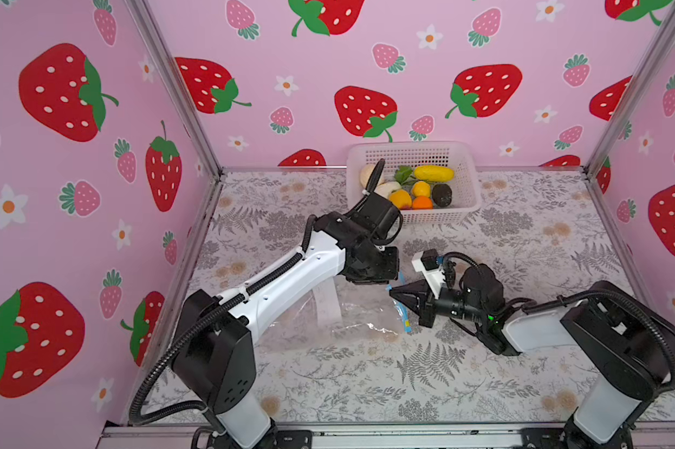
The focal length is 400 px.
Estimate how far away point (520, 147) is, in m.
1.218
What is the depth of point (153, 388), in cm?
38.4
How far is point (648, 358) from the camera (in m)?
0.473
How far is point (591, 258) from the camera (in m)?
1.043
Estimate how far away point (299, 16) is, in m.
0.920
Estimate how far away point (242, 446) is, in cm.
61.9
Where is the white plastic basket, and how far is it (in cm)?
(460, 156), 115.0 cm
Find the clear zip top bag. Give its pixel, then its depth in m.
(355, 315), 0.938 m
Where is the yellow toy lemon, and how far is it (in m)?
(421, 189), 1.130 m
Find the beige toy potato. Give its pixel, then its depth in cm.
(365, 172), 115.8 cm
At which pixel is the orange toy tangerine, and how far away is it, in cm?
(421, 202), 111.0 cm
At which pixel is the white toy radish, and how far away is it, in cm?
(385, 189), 112.6 cm
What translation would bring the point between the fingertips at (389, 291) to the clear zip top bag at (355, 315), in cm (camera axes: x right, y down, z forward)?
-8.1, 7.7, 10.3
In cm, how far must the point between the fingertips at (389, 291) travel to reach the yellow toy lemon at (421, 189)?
38.5
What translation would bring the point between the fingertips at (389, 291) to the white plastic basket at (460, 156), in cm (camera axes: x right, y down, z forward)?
21.0, -32.8, 31.5
